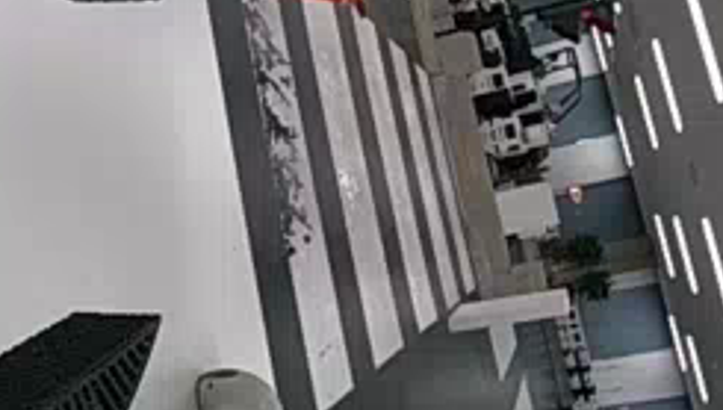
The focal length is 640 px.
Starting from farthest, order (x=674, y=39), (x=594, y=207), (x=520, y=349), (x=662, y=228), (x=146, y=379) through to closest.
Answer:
(x=594, y=207) > (x=662, y=228) > (x=520, y=349) > (x=674, y=39) > (x=146, y=379)

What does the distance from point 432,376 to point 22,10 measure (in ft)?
12.958

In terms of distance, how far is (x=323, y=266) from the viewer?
112.31 inches

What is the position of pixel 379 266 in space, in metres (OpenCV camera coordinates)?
(0.101, 0.341, 3.620)

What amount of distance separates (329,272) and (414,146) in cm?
250.4

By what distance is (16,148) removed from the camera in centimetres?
43.7

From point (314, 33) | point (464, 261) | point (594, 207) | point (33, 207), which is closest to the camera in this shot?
point (33, 207)

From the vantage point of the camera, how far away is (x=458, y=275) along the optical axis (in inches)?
225.26

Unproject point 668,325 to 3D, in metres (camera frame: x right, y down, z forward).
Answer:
(6.341, 2.497, 13.200)

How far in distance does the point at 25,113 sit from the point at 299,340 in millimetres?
2123

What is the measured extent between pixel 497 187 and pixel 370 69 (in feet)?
18.041

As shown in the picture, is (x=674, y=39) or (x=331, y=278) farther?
(x=674, y=39)

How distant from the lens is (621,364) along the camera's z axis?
44.153 feet

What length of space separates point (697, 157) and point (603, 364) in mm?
7359

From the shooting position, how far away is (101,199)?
1.658ft

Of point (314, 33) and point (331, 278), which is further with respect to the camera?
point (314, 33)

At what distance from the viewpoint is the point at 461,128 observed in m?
7.582

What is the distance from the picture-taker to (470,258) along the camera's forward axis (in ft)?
21.348

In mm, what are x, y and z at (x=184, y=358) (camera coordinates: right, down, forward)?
(-150, 130, 562)

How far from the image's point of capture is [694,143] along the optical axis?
24.163 ft

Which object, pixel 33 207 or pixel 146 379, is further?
pixel 146 379

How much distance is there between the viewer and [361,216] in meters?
3.506

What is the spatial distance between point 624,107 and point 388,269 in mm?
10207
